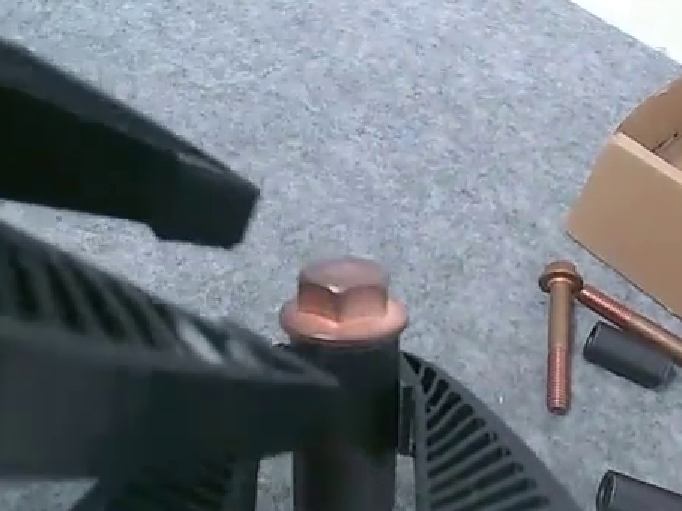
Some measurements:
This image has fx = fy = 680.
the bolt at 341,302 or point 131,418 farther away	the bolt at 341,302
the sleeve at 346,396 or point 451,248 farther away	point 451,248
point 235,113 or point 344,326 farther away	point 235,113
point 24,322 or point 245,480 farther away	point 245,480
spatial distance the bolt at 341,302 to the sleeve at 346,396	0.7 in
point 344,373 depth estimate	4.4 in
